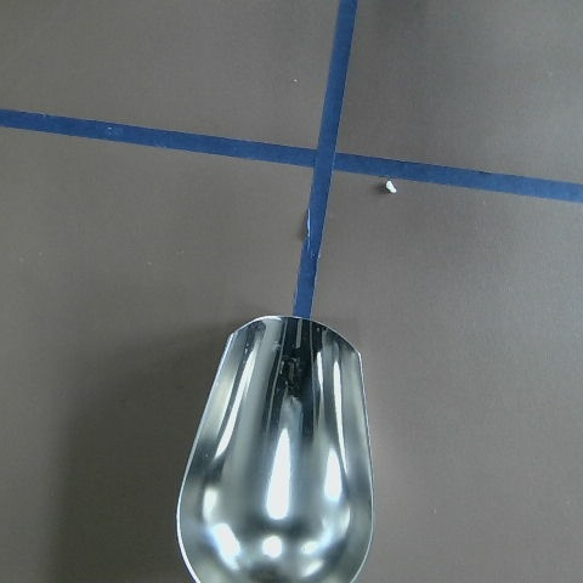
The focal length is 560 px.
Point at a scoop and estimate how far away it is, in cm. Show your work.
Pixel: (276, 474)
Endpoints: (192, 450), (371, 450)
Apparent span = 371 - 192 = 179 px
Real span ~ 9.5 cm
Depth = focal length * real span / apparent span = 560 * 9.5 / 179 = 29.7 cm
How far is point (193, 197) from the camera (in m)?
0.319
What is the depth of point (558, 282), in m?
0.311
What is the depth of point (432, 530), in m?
0.316
